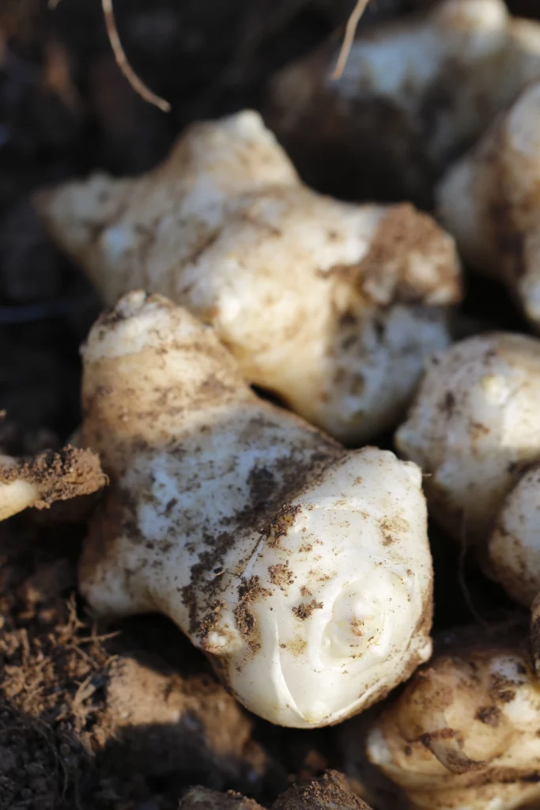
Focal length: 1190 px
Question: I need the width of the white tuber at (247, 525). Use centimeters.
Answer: 5.1

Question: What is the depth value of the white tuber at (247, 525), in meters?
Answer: 0.193

